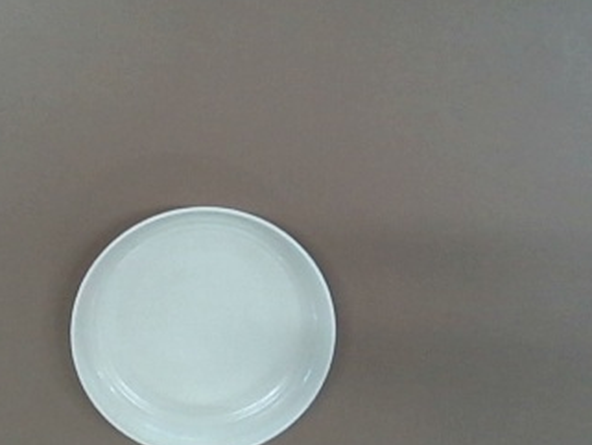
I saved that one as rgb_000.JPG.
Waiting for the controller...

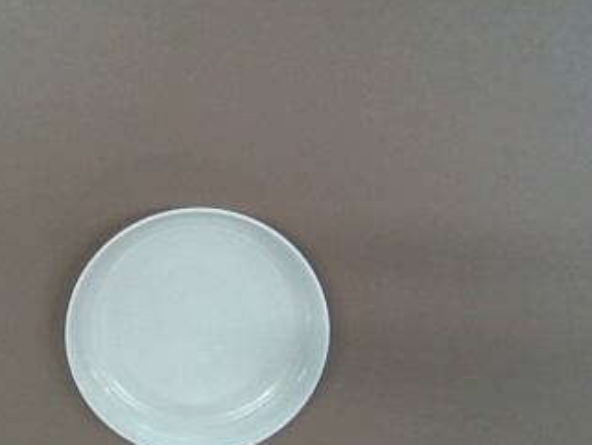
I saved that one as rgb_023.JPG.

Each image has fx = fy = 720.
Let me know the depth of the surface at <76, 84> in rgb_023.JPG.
around 0.507 metres
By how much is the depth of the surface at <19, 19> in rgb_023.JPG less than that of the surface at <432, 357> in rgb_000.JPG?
0.090 metres
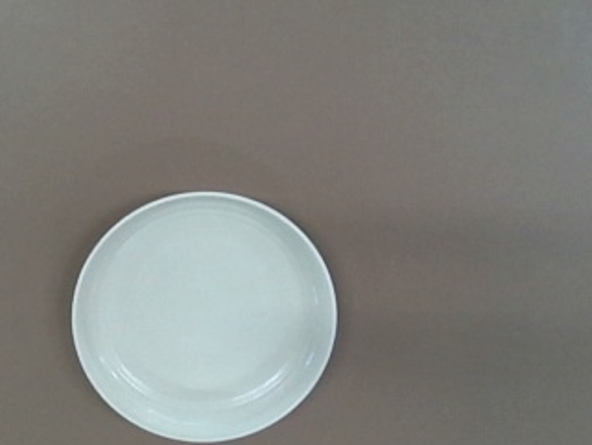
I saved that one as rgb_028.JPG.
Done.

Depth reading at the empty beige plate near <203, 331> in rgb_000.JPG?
around 0.551 metres
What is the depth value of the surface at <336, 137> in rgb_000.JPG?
around 0.539 metres
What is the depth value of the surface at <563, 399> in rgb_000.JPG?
around 0.605 metres
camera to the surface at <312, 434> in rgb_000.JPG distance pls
around 0.583 metres
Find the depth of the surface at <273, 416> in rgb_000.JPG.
around 0.562 metres
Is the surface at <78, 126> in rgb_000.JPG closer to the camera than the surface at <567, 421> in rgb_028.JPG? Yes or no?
yes
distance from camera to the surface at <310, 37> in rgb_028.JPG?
around 0.521 metres
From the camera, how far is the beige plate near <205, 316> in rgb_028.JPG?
around 0.552 metres
